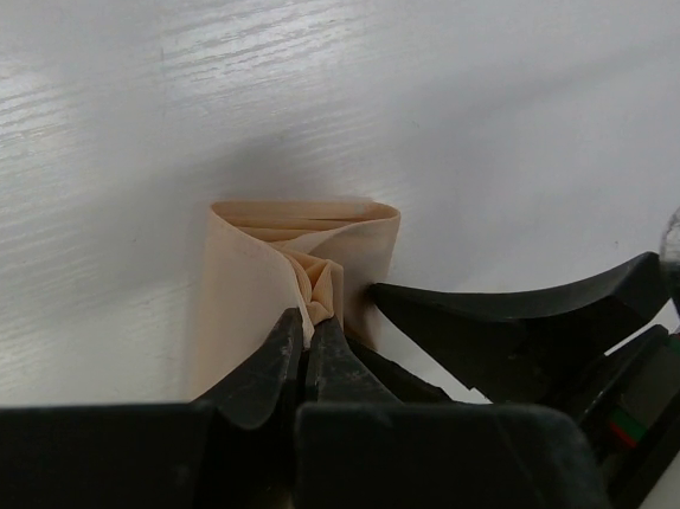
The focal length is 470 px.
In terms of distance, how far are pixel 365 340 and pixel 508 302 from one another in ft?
0.27

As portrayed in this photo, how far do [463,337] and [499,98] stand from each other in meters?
0.12

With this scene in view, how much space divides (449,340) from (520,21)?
0.15 meters

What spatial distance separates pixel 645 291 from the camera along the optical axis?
0.12m

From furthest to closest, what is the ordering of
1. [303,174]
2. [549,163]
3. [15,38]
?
[549,163] → [303,174] → [15,38]

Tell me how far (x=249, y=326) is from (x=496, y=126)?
0.508ft

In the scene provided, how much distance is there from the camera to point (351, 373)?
3.55 inches

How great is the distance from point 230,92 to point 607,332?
0.14 meters

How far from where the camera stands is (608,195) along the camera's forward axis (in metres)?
0.28

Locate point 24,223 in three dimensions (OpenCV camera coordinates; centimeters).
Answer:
(-10.7, -1.1, 15.4)

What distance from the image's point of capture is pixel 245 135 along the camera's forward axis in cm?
17.8

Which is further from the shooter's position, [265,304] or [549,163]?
[549,163]

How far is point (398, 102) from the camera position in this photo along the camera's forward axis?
0.20 m

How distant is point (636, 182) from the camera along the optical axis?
0.952ft

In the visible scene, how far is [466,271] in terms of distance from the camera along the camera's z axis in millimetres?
250

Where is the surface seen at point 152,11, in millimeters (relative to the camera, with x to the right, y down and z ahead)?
(-62, -80, 153)

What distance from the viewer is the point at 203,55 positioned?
0.16 m

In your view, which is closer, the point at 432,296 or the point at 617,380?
the point at 617,380

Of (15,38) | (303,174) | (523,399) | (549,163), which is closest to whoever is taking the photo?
(15,38)

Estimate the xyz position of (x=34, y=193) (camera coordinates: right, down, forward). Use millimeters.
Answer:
(-103, -21, 153)

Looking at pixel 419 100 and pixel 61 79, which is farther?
pixel 419 100

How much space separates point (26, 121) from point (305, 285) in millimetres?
104

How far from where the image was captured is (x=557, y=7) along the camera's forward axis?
224mm
